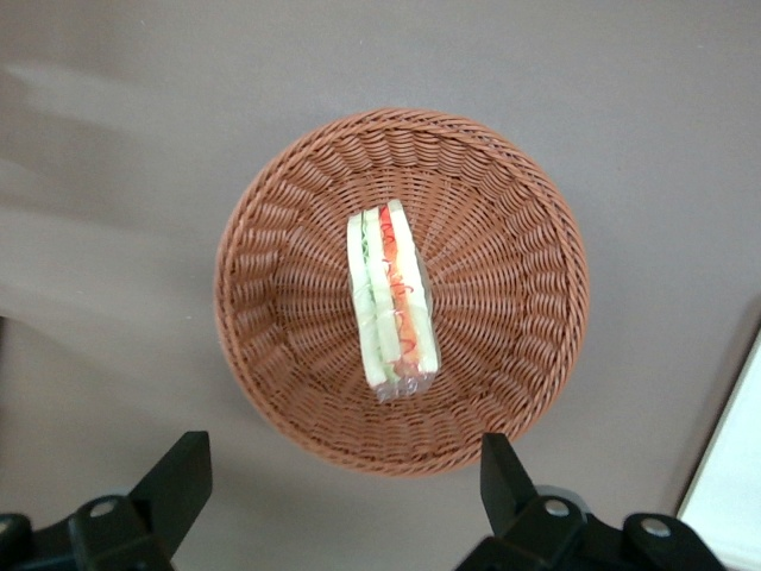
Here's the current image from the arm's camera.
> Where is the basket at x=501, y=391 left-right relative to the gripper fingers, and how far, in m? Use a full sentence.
The arm's lateral step to align the jaws with the basket at x=501, y=391 is 0.114 m to the right.
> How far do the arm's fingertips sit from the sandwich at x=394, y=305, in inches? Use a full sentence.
Right now, the sandwich at x=394, y=305 is 6.1 in from the gripper tips.
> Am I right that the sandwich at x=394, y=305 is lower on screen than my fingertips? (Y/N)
N.
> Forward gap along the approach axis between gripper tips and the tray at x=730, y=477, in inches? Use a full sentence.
Looking down the gripper's axis, the fingertips are behind the tray at x=730, y=477 by 9.5 in.
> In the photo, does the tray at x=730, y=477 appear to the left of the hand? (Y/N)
N
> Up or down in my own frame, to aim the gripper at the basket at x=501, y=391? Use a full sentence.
To aim directly at the basket at x=501, y=391, the end effector must shift, in its own frame, down.
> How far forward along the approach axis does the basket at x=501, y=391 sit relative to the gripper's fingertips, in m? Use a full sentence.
In the pointing direction, the distance still to close between the jaws and the basket at x=501, y=391 is 0.223 m.
